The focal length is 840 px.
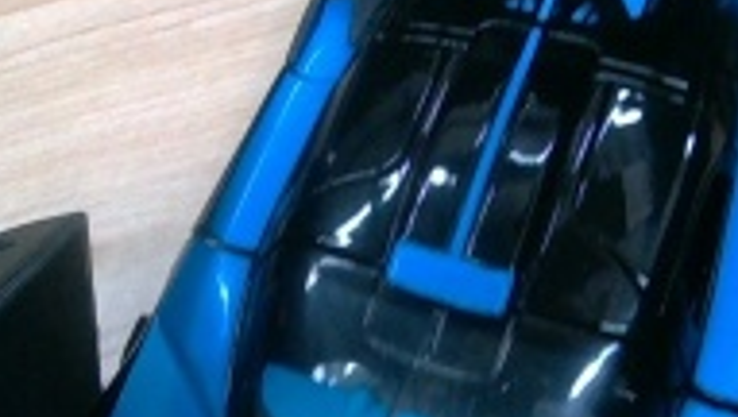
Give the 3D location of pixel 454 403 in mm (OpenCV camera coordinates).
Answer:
(8, 18, 76)

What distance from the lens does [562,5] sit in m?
0.086

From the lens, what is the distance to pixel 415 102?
85 millimetres

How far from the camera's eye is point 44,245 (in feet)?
0.271

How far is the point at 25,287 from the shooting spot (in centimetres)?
7.6

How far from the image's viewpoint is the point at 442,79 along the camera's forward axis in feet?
0.280

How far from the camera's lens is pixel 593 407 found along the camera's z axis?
0.245ft

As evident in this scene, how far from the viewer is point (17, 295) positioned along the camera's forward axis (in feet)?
0.244

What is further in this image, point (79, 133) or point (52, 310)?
point (79, 133)

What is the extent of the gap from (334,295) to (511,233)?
18mm

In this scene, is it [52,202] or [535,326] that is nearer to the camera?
[535,326]

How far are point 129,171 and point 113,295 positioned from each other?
2.0 cm

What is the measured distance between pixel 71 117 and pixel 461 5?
7.5 centimetres

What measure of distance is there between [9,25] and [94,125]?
3.0cm

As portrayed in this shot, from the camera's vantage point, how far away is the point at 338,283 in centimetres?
8.1

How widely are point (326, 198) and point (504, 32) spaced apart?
0.025 meters

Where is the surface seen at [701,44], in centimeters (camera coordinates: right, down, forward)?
(3.3, -1.6, 8.4)

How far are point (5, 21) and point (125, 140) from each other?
0.123 feet

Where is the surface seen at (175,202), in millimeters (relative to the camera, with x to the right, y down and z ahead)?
(-29, -1, 125)

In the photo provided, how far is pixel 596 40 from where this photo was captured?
0.278 feet

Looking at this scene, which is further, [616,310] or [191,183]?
[191,183]
